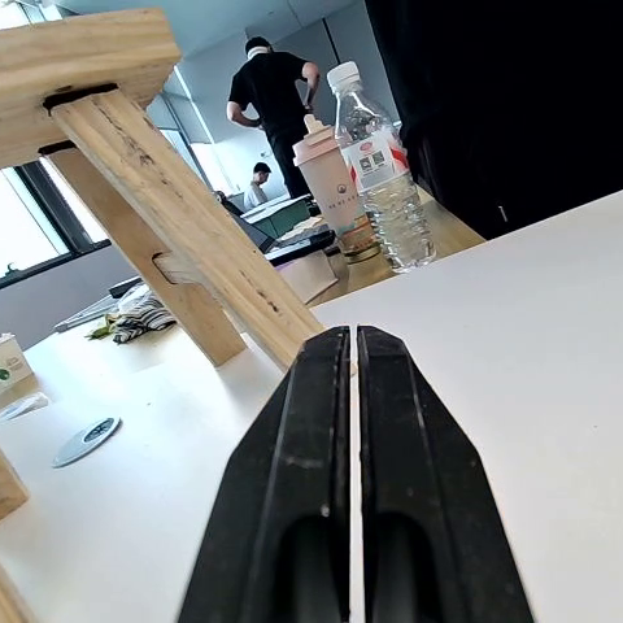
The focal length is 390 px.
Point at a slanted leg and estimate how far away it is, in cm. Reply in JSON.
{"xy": [190, 234], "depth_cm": 21.9}
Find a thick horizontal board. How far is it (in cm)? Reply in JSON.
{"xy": [40, 72], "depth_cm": 18.3}
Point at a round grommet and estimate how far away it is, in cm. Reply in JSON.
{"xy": [87, 443], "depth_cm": 33.7}
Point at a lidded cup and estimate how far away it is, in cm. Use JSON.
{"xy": [325, 174], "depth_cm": 55.1}
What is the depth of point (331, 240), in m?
0.541
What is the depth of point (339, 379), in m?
0.072
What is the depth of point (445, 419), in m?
0.064
